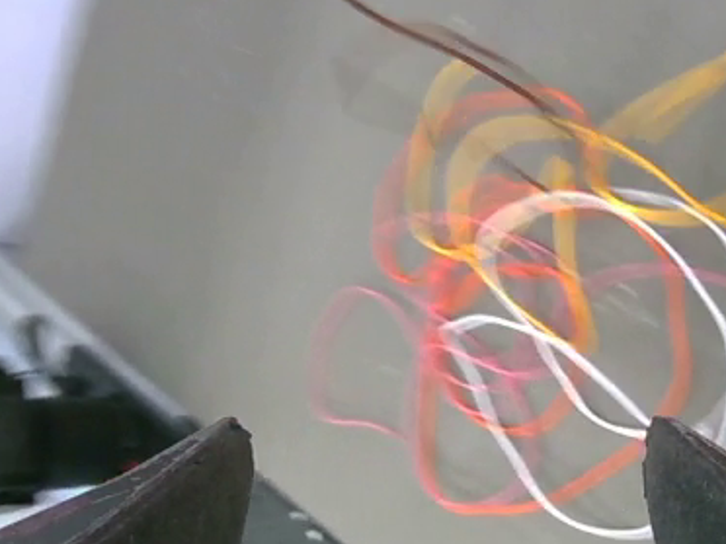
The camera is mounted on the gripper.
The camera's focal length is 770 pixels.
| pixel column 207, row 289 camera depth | 0.527 metres |
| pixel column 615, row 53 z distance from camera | 0.340 metres |
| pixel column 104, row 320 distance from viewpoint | 0.614 metres |
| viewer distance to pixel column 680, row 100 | 0.317 metres |
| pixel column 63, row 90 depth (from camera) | 0.693 metres |
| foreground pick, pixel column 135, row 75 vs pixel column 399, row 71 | pixel column 399, row 71 |
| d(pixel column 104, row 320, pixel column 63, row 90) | 0.213 metres |
